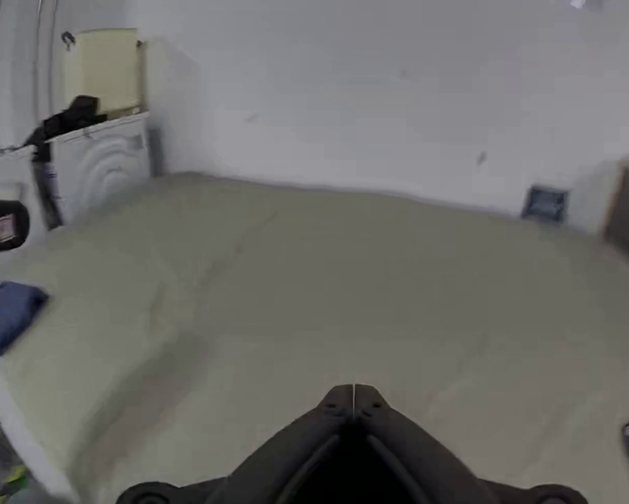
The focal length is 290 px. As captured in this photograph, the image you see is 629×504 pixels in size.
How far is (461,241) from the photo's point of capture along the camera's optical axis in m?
0.719

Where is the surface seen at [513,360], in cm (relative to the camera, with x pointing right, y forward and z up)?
(30.2, 35.9, -16.9)

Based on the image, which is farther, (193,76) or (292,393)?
(193,76)

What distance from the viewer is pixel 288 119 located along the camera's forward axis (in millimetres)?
1159

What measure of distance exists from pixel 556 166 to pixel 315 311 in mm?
1071

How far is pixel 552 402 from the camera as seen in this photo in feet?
0.917

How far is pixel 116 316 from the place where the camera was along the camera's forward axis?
464 millimetres

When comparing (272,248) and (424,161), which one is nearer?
(272,248)

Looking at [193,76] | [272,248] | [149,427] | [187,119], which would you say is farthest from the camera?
[187,119]

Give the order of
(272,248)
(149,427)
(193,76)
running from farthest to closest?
(193,76) → (272,248) → (149,427)

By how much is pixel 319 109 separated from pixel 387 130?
28.7 centimetres

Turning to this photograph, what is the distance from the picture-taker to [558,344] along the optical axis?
365 millimetres

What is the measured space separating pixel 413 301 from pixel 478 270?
21.0cm

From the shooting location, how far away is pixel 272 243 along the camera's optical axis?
2.311 ft

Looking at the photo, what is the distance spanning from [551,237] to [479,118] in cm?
50.2

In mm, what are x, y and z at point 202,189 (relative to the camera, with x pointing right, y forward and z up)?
(-460, 1130, 253)

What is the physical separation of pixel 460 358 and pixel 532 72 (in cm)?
104.5

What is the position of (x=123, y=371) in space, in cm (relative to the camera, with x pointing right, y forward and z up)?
(-29.6, 36.4, -17.4)

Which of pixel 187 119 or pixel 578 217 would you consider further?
pixel 187 119

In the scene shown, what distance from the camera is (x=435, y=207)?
959mm

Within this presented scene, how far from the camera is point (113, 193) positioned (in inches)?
47.06

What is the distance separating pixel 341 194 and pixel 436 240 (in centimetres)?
43.3

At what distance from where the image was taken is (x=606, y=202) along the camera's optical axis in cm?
75.8
